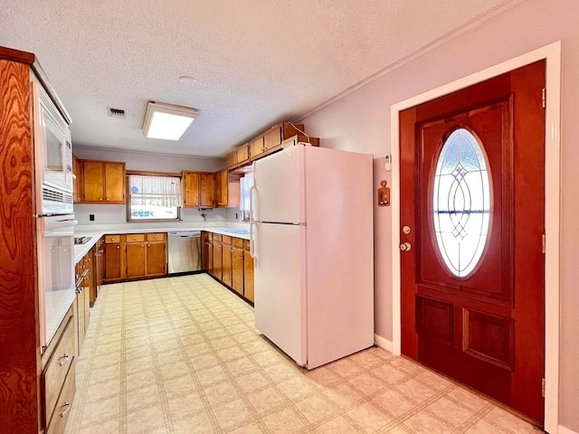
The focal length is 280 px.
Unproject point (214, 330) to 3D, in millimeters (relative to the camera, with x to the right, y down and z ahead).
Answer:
(-785, 1194, 2930)

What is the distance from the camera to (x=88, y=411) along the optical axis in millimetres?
1734

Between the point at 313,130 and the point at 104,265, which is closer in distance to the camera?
the point at 313,130

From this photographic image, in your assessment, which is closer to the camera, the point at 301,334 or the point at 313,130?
the point at 301,334

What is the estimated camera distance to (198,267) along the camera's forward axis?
5.60 meters

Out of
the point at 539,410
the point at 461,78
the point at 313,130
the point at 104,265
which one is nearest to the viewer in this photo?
the point at 539,410

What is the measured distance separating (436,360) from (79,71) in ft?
12.3

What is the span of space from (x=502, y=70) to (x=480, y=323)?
5.25 feet

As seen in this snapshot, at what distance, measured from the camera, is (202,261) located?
564 cm

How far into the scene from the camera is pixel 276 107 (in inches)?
127

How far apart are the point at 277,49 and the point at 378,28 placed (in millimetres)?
716

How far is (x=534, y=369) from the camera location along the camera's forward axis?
1.60 meters

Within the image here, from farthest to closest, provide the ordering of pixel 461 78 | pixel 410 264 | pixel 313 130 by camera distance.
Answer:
pixel 313 130 → pixel 410 264 → pixel 461 78

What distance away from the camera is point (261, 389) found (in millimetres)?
1945

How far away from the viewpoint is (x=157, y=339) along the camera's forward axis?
272 cm

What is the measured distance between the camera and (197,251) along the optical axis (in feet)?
18.2

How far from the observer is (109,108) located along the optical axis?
10.6ft

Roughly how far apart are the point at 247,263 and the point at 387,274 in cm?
187

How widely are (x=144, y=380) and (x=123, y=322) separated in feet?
4.39

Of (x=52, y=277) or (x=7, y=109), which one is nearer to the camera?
(x=7, y=109)

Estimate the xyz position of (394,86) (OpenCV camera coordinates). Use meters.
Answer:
(0.90, -1.12, 2.38)

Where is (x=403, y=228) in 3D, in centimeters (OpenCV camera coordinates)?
(94, 9, 231)

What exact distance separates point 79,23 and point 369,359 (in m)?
3.21
